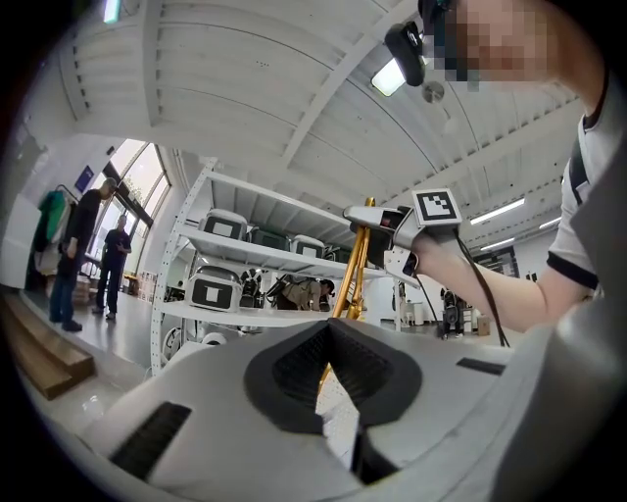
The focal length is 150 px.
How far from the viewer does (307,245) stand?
3.971 ft

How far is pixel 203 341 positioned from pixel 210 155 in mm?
1950

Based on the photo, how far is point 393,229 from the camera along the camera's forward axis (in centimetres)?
21.8

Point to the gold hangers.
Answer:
(353, 265)

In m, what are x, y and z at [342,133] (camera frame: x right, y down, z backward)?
(0.256, -1.293, -1.410)

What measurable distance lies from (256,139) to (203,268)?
1.599m

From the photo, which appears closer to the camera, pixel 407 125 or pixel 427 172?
pixel 407 125

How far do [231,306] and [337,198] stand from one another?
193.9cm

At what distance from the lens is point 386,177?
1.988 metres

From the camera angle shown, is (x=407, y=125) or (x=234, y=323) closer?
(x=234, y=323)

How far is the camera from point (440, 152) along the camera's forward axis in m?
1.383

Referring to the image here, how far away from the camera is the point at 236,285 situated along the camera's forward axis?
801 mm

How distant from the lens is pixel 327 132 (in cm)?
141.0

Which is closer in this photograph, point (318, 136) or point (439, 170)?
point (318, 136)

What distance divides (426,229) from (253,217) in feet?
4.582

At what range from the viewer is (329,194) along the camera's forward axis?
82.06 inches

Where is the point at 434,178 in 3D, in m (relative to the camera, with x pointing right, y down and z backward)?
(1.716, -1.041, -1.759)

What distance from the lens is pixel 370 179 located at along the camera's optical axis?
206.7cm
